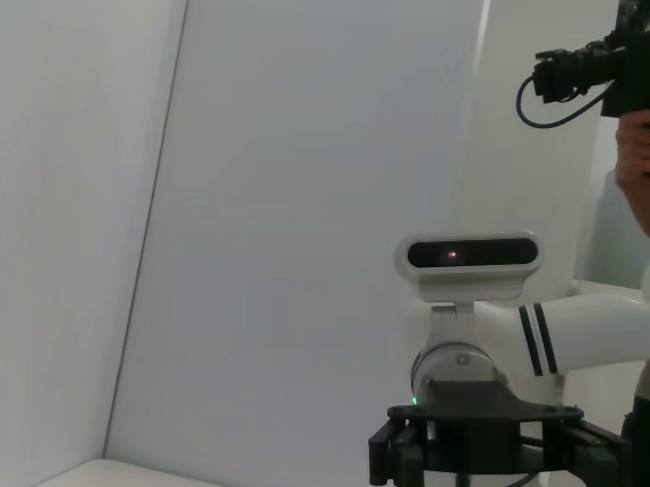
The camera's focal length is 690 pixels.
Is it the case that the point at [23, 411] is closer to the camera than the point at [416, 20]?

Yep.

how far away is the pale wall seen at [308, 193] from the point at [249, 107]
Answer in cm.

14.0

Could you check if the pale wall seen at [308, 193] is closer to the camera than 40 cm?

Nope.

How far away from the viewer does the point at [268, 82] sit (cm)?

90.0

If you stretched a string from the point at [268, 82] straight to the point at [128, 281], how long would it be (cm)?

31.6

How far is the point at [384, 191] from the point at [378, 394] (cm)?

25.1

